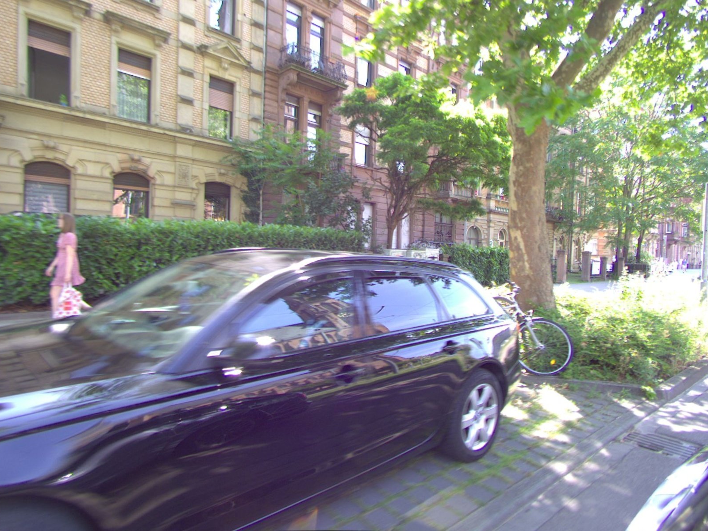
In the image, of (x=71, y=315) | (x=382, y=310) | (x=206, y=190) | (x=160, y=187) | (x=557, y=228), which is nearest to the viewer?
(x=71, y=315)

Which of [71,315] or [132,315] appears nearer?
[71,315]

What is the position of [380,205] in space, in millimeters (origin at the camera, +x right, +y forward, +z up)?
(1313, 22273, 2887)

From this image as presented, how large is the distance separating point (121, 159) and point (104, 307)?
1300 centimetres

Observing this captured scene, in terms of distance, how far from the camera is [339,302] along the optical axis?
423cm

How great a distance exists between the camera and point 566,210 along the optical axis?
33002 millimetres

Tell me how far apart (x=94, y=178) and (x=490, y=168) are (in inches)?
494

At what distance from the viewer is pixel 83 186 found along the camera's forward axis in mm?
12868

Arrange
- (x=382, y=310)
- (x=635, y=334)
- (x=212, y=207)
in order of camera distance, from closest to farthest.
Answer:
(x=382, y=310), (x=635, y=334), (x=212, y=207)

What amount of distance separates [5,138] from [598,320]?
47.4 feet

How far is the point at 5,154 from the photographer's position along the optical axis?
37.6ft

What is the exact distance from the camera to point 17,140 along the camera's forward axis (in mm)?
11623

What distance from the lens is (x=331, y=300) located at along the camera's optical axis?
4130 millimetres

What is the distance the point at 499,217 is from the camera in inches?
1198

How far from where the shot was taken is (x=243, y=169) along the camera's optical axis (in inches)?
652

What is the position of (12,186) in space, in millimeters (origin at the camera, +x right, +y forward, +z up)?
(-9456, 11595, 2095)

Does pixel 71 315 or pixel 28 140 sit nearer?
pixel 71 315

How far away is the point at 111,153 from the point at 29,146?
216 cm

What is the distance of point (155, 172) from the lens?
47.1ft

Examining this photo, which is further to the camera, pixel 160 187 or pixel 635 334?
pixel 160 187

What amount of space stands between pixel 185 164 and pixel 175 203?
1.35m

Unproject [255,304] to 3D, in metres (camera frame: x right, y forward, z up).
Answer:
(-0.83, 3.63, -0.31)

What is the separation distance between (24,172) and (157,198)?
12.2 ft
